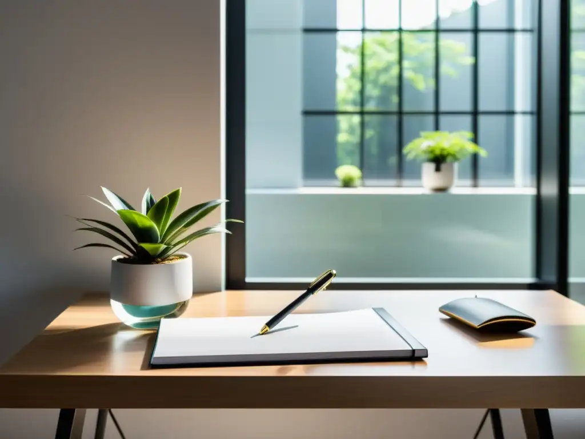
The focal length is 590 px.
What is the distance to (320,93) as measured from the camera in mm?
2000

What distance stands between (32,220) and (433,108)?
1.49 m

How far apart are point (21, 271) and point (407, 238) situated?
98cm

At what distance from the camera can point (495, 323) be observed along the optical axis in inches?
39.4

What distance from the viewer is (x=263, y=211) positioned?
5.14 feet

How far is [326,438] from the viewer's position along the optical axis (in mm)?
1516

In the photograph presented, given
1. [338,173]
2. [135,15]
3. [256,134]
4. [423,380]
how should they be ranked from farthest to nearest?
[338,173] → [256,134] → [135,15] → [423,380]

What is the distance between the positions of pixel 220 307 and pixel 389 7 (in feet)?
3.55

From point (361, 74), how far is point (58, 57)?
3.41 feet

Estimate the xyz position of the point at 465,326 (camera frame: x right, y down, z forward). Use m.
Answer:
(0.31, 0.19, 1.07)

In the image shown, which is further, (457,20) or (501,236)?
(457,20)

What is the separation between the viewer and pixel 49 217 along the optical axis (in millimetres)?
1387

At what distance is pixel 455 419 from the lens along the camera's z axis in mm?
1516

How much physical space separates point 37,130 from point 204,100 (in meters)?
0.39

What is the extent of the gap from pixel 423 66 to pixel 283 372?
5.50 ft

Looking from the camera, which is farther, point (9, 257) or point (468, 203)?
point (468, 203)

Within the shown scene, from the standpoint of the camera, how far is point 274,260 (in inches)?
61.3

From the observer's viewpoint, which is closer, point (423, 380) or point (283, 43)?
point (423, 380)

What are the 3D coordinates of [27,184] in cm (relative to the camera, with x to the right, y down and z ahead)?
(-62, -8, 138)

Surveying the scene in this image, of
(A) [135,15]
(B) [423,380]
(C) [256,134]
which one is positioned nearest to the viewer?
(B) [423,380]

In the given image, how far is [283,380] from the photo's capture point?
0.81 metres

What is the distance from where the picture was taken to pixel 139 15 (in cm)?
136

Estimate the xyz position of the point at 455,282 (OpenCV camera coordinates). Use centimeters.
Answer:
(43, 17, 156)
